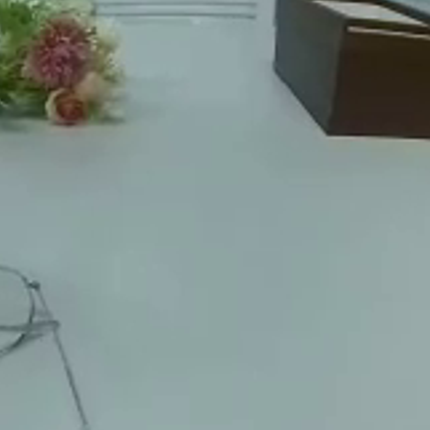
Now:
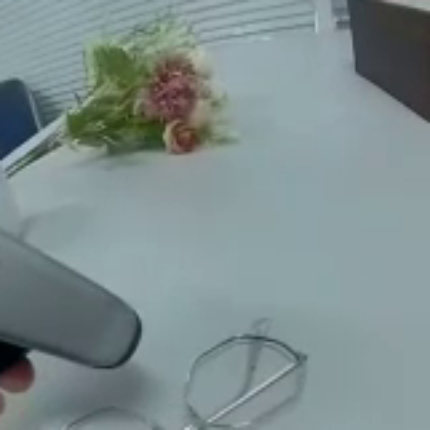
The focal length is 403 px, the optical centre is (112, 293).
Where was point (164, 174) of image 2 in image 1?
[40, 145]
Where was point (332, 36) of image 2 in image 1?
[267, 30]
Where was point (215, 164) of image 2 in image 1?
[95, 141]
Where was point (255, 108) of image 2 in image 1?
[155, 89]
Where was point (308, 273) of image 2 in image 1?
[129, 278]
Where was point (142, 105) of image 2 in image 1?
[29, 69]
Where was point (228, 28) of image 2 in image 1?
[168, 4]
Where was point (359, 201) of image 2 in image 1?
[216, 205]
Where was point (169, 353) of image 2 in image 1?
out of view
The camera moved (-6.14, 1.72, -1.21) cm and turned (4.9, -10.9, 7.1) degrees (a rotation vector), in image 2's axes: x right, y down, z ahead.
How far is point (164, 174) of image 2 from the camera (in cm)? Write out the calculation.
Match in image 1: (40, 145)
Lens distortion: too large to triangulate
Estimated depth ≈ 37.0 cm
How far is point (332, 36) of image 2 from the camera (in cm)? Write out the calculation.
Match in image 1: (267, 30)
Lens distortion: too large to triangulate
Estimated depth ≈ 59.7 cm
